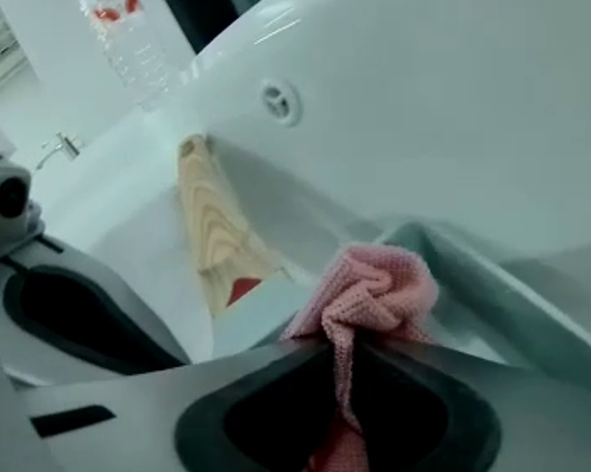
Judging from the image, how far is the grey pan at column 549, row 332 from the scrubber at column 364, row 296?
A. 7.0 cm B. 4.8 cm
A

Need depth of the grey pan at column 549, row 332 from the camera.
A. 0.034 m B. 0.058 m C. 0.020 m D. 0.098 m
B

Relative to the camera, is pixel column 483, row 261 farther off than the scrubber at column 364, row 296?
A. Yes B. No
B

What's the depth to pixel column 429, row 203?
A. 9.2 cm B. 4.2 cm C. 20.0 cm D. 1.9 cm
A

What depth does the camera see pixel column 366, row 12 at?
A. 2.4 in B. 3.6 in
A

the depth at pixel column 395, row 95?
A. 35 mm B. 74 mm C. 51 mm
B

